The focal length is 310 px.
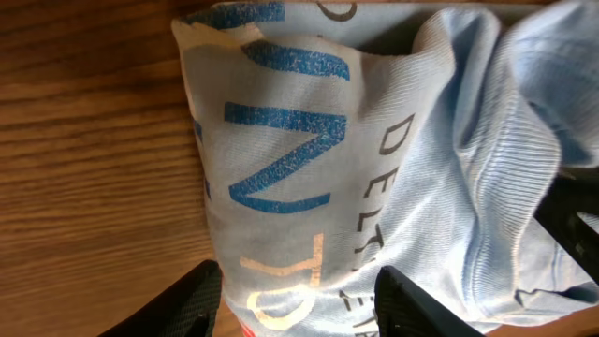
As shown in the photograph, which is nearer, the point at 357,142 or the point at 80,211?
the point at 357,142

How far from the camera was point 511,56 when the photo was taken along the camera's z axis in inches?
4.32

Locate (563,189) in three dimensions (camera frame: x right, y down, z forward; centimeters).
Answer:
(9.4, 0.7, 10.7)

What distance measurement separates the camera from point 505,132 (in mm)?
108

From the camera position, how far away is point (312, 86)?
78mm

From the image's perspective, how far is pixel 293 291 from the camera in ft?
0.425

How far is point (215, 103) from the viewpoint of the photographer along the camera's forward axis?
0.265 ft

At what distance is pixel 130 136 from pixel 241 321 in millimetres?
98

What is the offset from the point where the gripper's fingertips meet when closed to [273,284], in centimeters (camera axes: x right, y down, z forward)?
(-1.0, 1.3, 2.7)

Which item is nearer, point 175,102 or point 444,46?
point 444,46

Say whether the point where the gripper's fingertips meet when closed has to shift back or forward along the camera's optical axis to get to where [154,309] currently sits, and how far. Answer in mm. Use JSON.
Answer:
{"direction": "back", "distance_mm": 33}

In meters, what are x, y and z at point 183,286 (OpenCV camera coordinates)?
(-0.028, 0.029, 0.074)

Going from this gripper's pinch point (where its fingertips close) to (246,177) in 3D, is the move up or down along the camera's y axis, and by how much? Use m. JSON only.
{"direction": "up", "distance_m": 0.031}

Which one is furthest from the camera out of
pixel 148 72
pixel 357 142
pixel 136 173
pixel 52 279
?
pixel 52 279

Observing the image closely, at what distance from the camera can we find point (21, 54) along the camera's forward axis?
0.100 meters

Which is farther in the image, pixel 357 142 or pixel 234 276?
pixel 234 276

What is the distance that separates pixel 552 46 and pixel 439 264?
0.333ft

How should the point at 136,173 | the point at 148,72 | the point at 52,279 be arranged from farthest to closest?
the point at 52,279, the point at 136,173, the point at 148,72

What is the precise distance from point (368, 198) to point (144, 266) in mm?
130

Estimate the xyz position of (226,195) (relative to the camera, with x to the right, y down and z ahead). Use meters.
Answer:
(-0.023, 0.008, 0.095)

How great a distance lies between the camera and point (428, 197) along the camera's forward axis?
133 millimetres

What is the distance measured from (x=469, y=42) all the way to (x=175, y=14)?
4.04 inches

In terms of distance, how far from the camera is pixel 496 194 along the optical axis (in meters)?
0.119

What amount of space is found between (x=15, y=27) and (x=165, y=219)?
0.090 m

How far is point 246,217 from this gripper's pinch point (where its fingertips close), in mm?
25

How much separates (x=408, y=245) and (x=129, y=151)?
0.129m

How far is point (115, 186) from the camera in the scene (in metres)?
0.133
